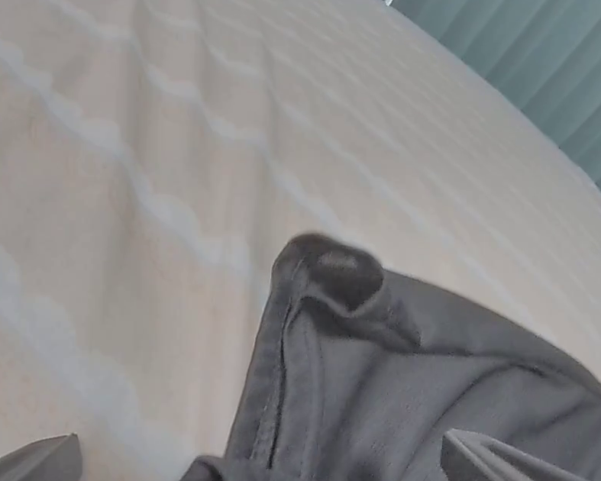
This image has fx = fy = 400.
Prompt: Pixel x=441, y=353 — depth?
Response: 19.2 cm

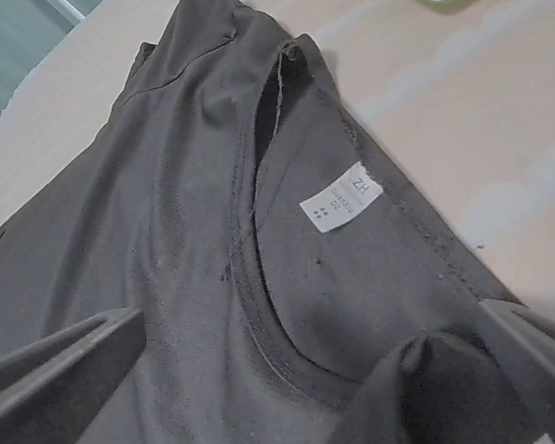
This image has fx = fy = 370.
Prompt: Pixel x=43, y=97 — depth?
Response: 74.3 cm

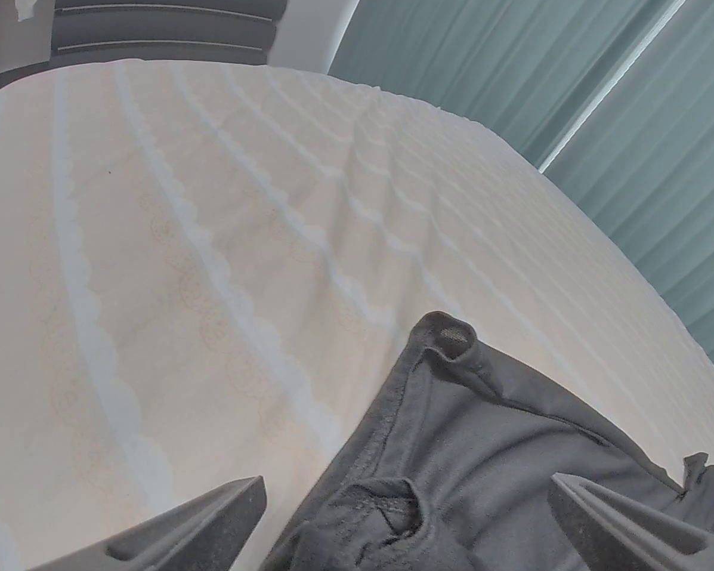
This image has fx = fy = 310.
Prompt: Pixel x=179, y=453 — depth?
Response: 11.2 cm

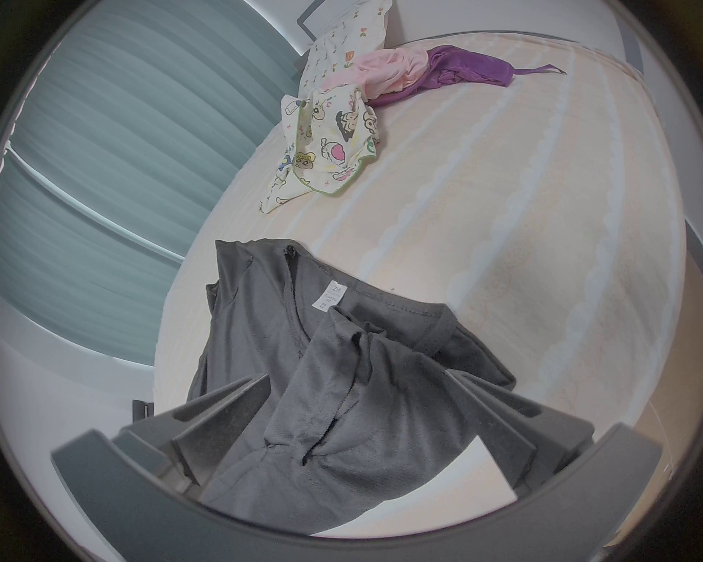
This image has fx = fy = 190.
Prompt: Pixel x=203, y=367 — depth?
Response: 28.1 cm

